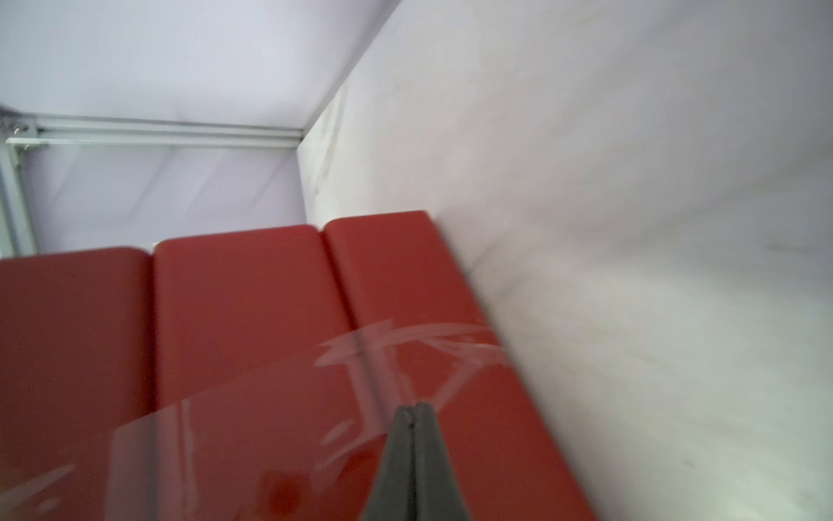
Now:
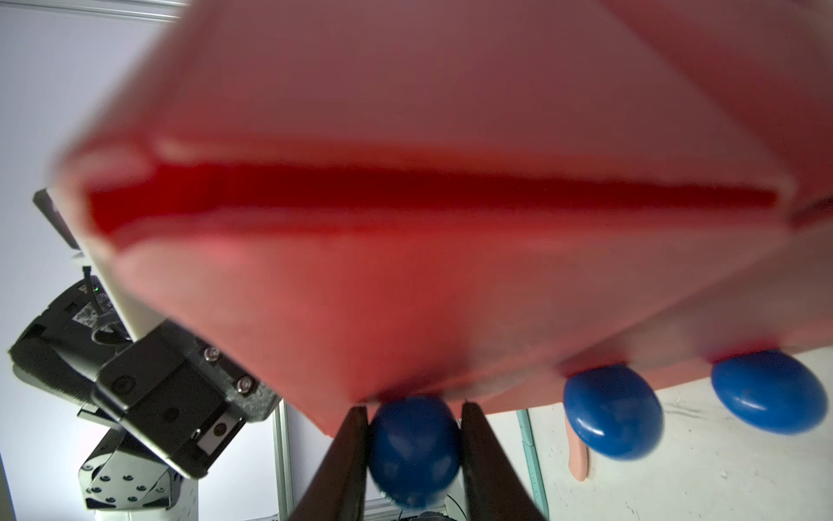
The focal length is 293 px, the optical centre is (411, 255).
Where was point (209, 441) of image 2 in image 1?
out of view
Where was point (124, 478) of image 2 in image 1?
out of view
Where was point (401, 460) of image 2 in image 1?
moved
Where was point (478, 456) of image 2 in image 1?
moved
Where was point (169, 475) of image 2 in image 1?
out of view
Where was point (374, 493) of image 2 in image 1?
moved
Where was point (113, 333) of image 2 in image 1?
out of view
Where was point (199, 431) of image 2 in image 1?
out of view
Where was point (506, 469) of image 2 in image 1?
moved
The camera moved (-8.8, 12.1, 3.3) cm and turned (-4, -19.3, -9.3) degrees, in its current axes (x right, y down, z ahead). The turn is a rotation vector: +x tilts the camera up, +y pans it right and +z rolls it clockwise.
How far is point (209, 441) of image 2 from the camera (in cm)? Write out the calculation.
Same point in image 1: out of view, so can't triangulate
Depth ≈ 15.8 cm
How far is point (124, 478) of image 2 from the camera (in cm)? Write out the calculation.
Same point in image 1: out of view, so can't triangulate
Depth ≈ 22.7 cm
